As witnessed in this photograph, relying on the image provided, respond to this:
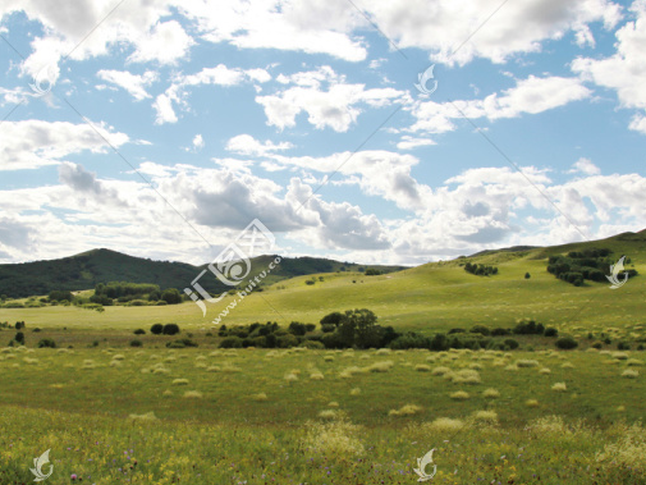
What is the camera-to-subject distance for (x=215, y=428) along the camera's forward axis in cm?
1437

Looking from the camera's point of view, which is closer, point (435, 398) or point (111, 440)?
point (111, 440)

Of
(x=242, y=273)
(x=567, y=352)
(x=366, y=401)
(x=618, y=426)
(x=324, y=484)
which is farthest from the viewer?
(x=567, y=352)

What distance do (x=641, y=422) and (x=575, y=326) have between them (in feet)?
221

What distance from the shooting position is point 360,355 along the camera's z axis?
2217 inches

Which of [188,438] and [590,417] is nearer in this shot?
[188,438]

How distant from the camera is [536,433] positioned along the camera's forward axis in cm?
1723

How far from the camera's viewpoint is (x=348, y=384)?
3646cm

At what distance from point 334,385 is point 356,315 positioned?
41856 mm

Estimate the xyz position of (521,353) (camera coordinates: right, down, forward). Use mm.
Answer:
(19630, 11735, 56096)

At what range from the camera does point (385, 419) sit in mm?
25666

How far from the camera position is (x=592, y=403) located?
102ft

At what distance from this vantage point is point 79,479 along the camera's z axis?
691 cm

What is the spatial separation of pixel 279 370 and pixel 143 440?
33.5 meters

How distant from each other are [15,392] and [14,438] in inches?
1081

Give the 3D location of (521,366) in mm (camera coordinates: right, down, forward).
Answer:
(15546, 10326, 44346)

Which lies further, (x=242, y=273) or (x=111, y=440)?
(x=242, y=273)

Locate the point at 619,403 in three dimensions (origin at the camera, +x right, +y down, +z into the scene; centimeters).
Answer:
(1570, 896, 3054)

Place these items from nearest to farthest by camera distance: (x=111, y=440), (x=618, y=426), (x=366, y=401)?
(x=111, y=440) → (x=618, y=426) → (x=366, y=401)

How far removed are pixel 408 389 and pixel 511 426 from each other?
1301 centimetres

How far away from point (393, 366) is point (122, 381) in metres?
22.7

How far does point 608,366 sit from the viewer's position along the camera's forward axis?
43736mm

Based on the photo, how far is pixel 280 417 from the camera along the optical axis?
25351 millimetres
